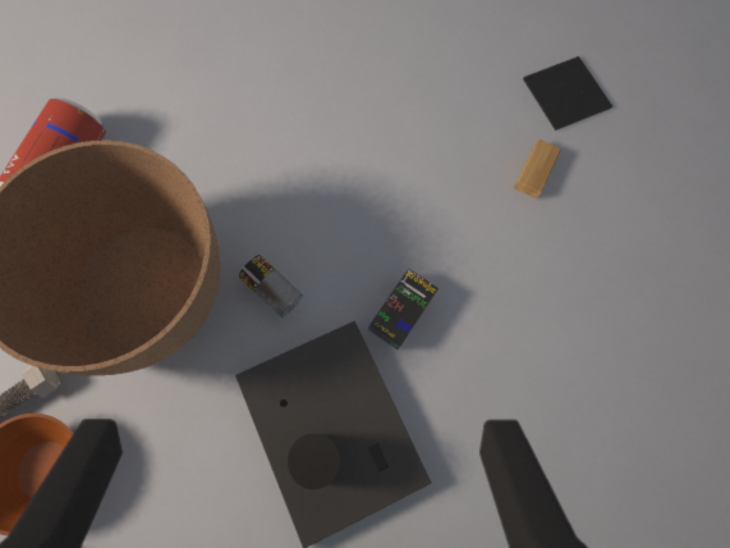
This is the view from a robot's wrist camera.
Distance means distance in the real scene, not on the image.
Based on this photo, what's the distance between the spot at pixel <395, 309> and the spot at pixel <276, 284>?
About 9.8 cm.
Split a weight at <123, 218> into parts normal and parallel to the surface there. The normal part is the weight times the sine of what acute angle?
About 22°.
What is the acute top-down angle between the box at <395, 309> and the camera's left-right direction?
About 56°.
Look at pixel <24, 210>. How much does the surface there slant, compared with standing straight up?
About 4°.
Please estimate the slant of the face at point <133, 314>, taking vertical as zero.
About 90°.
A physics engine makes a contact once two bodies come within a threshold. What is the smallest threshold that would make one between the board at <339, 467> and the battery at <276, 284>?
About 2.8 cm.
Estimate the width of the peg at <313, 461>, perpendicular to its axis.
About 3.5 cm.
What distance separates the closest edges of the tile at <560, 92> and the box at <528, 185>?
About 2.4 cm.
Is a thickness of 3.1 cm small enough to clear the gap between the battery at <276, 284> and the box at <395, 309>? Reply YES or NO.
YES.
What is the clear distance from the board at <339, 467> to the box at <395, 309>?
About 0.9 cm.
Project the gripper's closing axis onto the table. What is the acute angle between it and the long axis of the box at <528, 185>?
About 61°.
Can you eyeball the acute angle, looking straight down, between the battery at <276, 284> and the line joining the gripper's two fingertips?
About 43°.
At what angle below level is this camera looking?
About 74°.
